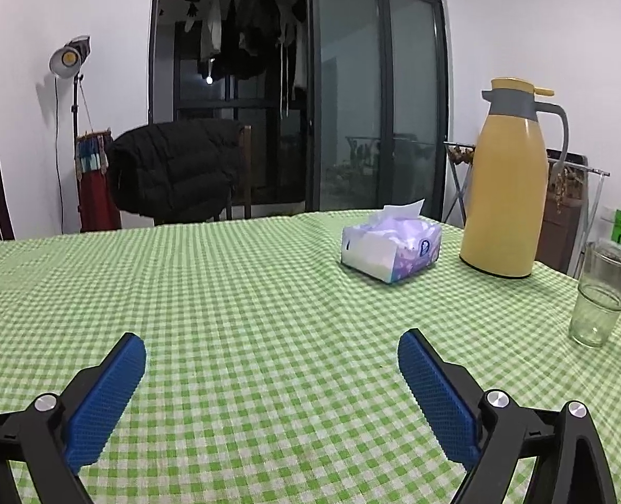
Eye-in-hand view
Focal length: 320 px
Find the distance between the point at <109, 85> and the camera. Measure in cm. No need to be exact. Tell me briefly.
The point at <109, 85> is at a depth of 136cm.
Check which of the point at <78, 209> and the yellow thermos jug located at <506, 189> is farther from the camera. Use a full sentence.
In terms of distance to the camera, between the point at <78, 209> and the yellow thermos jug located at <506, 189> the larger belongs to the point at <78, 209>.
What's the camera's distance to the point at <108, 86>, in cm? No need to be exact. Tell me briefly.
The point at <108, 86> appears at a camera distance of 136cm.
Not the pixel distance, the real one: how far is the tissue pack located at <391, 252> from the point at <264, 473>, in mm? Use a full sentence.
Between the tissue pack located at <391, 252> and the point at <264, 473>, the distance is 302mm.
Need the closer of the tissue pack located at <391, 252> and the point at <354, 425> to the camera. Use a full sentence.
Of the tissue pack located at <391, 252> and the point at <354, 425>, nearest the camera position is the point at <354, 425>.
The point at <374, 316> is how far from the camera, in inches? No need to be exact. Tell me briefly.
From the lens, the point at <374, 316> is about 14in away.
